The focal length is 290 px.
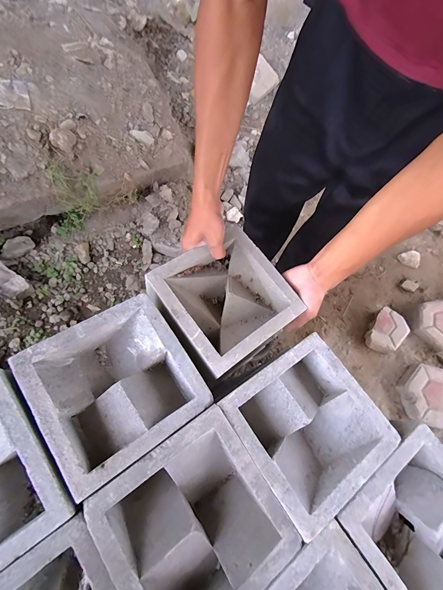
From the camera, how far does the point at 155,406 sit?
416 mm

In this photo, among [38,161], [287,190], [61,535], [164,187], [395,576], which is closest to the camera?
[61,535]

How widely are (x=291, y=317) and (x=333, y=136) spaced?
0.32 m

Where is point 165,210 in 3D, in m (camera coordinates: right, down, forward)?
(-0.211, -0.315, 1.096)

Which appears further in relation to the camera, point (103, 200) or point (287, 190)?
point (103, 200)

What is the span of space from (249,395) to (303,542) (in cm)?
18.5

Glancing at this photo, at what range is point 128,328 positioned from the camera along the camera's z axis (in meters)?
0.46

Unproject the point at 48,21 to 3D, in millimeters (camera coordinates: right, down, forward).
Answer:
(-608, -963, 1030)

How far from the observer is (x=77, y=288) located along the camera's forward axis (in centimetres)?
100.7

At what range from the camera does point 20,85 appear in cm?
84.7

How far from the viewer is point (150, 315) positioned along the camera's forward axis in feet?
1.47

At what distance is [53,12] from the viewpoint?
1.08 m

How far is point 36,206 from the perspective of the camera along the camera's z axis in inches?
34.68

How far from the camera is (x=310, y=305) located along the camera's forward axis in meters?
0.51

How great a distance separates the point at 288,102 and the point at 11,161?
0.75 m

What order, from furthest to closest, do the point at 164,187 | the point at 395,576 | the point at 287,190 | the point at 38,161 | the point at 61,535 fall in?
the point at 164,187 > the point at 38,161 > the point at 287,190 > the point at 395,576 > the point at 61,535

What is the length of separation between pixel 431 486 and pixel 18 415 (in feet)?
1.92

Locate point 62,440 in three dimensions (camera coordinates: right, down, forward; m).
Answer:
(-0.193, 0.177, 0.355)

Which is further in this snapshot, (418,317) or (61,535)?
(418,317)

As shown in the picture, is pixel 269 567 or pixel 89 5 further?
pixel 89 5

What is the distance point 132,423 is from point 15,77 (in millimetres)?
1049

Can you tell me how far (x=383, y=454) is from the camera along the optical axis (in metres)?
0.42

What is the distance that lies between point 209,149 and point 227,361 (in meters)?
0.31
